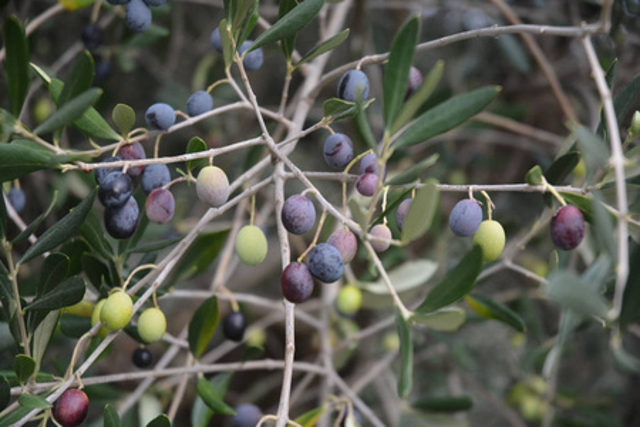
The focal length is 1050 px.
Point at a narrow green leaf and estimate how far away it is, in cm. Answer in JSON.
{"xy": [398, 69], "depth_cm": 42.3}
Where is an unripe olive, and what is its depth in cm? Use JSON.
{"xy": [117, 310], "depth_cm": 47.2}
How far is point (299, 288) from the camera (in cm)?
46.4
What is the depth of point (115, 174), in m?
0.471
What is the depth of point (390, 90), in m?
0.427
